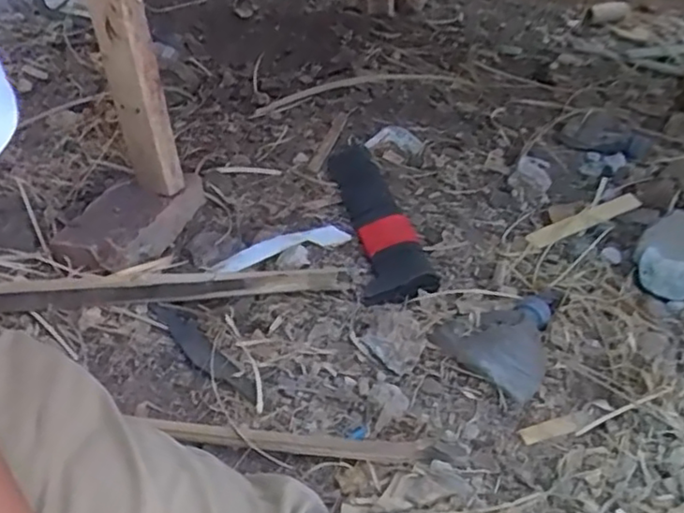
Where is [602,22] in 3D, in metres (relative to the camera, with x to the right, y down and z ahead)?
(0.562, -0.503, 1.432)

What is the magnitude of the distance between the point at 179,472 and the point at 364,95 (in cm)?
80.6

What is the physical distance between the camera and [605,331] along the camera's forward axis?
0.648 metres

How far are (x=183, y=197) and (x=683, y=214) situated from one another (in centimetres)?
58.7

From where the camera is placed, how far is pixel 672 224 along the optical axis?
76.3 centimetres

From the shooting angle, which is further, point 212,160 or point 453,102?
point 453,102

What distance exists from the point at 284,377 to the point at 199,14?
87.7cm

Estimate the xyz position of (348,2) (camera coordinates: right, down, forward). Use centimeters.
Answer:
(1.2, -52.0, 136.0)

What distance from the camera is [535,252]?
2.507 feet

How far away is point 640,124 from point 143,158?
78.0 centimetres

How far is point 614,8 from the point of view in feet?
4.425

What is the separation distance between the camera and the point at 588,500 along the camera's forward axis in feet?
1.686

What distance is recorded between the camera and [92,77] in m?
1.023

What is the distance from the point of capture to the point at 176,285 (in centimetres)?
65.2

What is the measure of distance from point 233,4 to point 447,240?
803 mm

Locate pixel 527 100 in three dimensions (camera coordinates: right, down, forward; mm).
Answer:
(298, -250, 1066)

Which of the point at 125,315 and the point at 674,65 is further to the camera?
the point at 674,65

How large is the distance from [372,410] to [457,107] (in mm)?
611

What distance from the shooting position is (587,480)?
52.7 centimetres

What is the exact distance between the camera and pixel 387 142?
941 millimetres

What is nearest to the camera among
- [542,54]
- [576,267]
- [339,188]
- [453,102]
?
[576,267]

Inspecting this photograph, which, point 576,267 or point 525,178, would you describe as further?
point 525,178

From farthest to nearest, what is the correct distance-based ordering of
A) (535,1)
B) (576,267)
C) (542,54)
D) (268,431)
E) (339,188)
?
1. (535,1)
2. (542,54)
3. (339,188)
4. (576,267)
5. (268,431)
